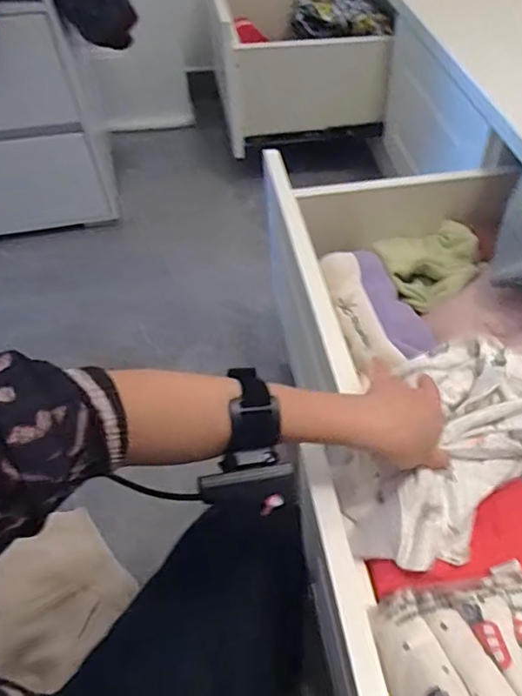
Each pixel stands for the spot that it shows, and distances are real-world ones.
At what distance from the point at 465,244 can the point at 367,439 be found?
0.585m

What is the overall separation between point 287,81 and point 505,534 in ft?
3.520

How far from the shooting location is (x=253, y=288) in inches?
45.26

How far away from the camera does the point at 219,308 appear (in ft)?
3.735

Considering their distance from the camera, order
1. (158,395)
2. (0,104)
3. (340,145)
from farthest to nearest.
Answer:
(340,145) → (0,104) → (158,395)

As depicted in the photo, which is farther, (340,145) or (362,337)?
(340,145)

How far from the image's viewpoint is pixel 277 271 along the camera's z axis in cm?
101.2

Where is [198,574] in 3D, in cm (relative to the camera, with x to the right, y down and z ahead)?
(-6.4, 25.2, 62.2)

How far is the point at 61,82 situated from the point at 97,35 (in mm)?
109

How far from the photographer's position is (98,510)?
872 mm

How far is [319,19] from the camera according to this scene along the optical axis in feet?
4.250

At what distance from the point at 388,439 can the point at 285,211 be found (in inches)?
21.80

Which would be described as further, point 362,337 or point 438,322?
point 438,322

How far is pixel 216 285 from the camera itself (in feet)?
3.831

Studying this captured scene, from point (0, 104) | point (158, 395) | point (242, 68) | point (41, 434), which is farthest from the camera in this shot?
point (242, 68)

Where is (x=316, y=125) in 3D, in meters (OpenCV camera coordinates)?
(0.140, -0.519, 1.302)

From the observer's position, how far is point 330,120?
51.03 inches

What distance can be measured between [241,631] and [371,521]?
235 mm

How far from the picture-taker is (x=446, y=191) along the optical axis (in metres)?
0.879

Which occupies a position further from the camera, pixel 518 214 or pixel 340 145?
pixel 340 145

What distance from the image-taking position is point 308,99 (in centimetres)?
127.1

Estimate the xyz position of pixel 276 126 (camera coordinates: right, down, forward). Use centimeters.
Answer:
(4.6, -50.7, 129.0)

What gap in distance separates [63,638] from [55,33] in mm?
966
